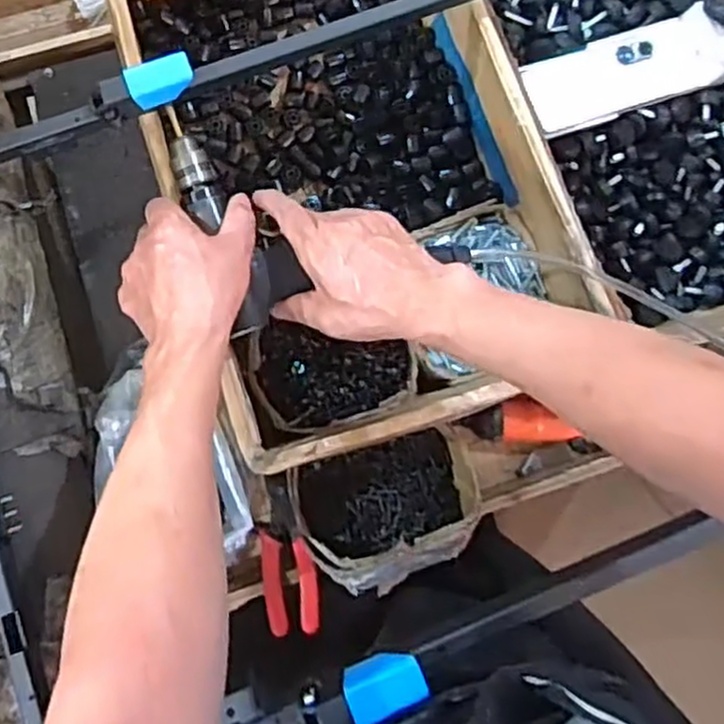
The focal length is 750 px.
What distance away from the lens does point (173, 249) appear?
545 mm

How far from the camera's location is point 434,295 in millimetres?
554

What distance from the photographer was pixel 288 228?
22.87 inches

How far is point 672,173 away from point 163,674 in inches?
28.10

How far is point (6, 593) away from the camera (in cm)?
57.0

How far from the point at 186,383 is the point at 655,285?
53.8 centimetres

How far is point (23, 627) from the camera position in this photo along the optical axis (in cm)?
57.8

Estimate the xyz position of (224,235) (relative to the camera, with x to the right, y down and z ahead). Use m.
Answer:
(-0.107, -0.099, 0.564)

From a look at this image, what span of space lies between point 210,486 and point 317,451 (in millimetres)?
163

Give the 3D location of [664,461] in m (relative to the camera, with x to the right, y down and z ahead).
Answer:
(0.167, 0.046, 0.485)

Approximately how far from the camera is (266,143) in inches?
31.56

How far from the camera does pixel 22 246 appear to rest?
0.620 meters

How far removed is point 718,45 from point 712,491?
545 millimetres

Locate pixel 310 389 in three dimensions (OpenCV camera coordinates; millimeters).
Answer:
(-55, 18, 758)

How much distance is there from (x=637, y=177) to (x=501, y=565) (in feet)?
1.532

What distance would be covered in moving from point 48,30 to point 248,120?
0.286 m

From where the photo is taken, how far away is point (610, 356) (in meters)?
0.494

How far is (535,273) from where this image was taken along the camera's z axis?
0.776 metres
